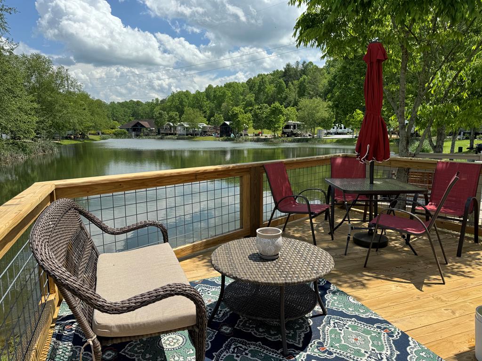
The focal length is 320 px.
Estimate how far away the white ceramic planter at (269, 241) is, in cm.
225.8
